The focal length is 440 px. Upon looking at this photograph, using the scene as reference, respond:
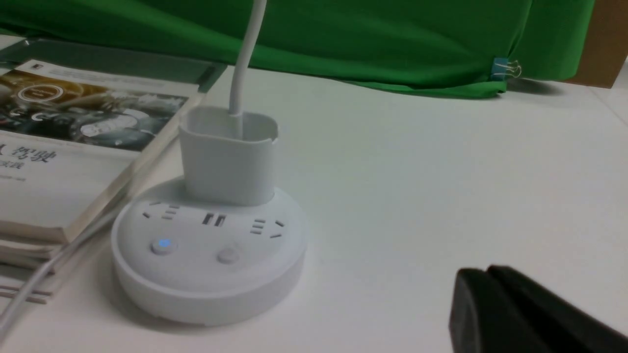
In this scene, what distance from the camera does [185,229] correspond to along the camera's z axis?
0.996 ft

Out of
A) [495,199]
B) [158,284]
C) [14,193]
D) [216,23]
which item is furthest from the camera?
[216,23]

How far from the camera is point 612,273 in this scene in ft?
1.184

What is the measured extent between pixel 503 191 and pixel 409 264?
0.537 feet

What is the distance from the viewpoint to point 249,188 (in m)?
0.323

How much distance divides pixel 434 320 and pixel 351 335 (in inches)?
2.35

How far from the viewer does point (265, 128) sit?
0.328 metres

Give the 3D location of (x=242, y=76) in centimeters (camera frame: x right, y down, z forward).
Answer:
(-5.6, -7.5, 31.0)

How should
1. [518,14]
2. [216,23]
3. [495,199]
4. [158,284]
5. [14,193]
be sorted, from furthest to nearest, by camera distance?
[216,23], [518,14], [495,199], [14,193], [158,284]

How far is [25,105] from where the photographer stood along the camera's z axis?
1.345 feet

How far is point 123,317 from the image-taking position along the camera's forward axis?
27.8cm

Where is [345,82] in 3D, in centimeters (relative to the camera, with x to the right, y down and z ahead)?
(3.3, -15.2, 66.0)

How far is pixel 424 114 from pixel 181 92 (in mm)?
307

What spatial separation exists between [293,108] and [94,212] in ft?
1.007

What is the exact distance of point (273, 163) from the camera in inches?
12.65

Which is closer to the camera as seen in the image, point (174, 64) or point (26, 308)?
point (26, 308)

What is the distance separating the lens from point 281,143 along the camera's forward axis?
1.594 feet

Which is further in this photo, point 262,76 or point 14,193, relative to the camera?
point 262,76

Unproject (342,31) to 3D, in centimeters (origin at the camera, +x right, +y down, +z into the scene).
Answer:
(2.7, -21.8, 63.3)

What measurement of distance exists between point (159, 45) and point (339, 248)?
46.9 cm

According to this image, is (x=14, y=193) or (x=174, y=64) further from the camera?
(x=174, y=64)

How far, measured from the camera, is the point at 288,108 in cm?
56.4

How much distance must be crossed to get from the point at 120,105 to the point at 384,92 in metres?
0.358
